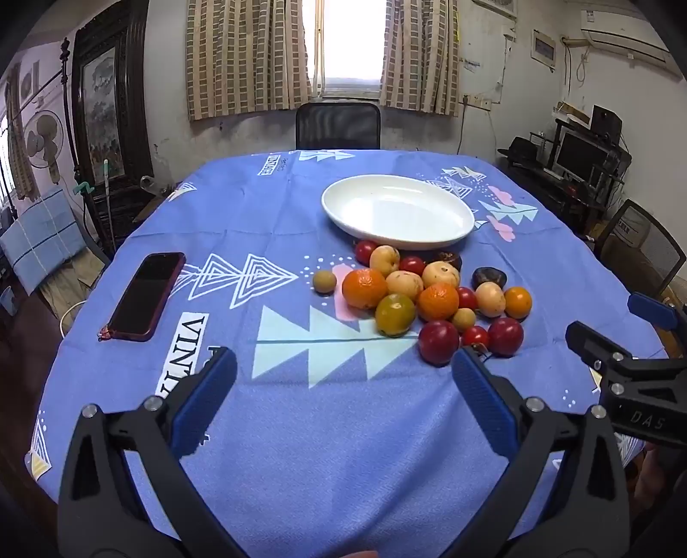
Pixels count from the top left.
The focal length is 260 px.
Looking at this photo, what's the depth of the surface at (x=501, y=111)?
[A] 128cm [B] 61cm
[A]
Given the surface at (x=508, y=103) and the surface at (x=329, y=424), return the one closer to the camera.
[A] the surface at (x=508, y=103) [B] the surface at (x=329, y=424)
[B]
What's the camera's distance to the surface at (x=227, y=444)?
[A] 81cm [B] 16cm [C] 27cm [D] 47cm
[B]
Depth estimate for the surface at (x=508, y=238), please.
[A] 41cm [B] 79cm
[A]
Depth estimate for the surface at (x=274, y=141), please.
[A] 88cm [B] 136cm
[B]
